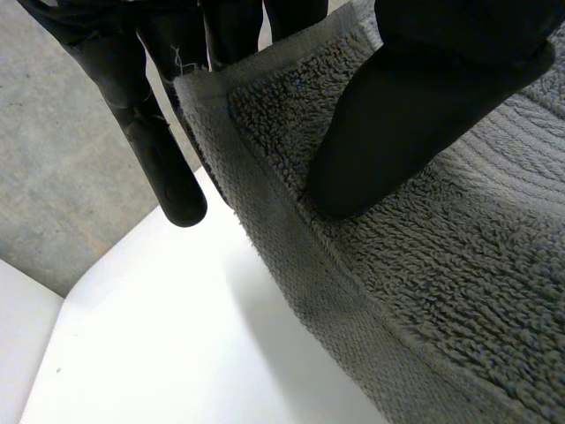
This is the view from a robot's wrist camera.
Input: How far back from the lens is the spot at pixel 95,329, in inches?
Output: 13.2 in
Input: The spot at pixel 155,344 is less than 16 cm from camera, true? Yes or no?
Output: no
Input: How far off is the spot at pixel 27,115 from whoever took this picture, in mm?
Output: 424 mm
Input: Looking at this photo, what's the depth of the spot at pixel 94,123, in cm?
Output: 45.2 cm
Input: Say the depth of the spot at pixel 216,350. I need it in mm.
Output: 199 mm
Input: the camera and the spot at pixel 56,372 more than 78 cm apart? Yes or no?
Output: no
